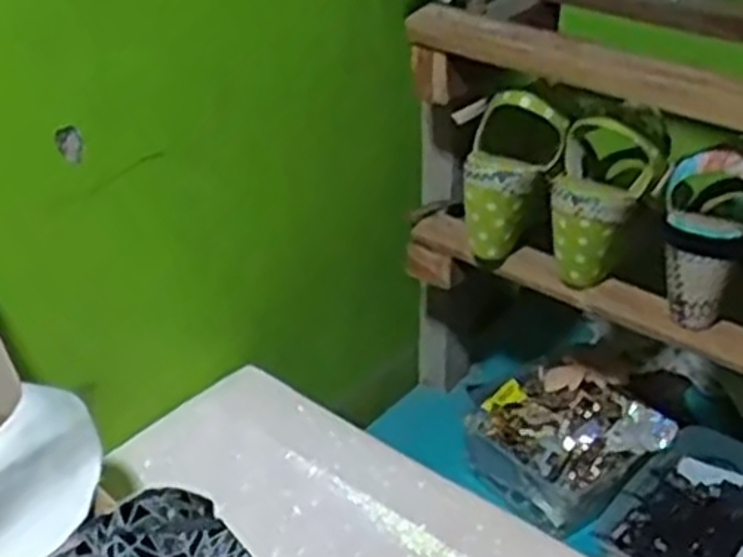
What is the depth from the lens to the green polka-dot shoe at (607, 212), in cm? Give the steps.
Edges: (631, 127), (562, 282)
True span parallel to the image plane ≈ 13.8 cm
Span in pixels = √((631 - 562)² + (282 - 127)²) = 170 px
Focal length ≈ 970 px
Distance = focal length × true span / span in pixels = 970 × 13.8 / 170 = 78.7 cm
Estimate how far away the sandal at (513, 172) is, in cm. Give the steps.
Edges: (538, 95), (473, 256)
True span parallel to the image plane ≈ 14.7 cm
Span in pixels = √((538 - 473)² + (256 - 95)²) = 174 px
Distance = focal length × true span / span in pixels = 970 × 14.7 / 174 = 81.9 cm
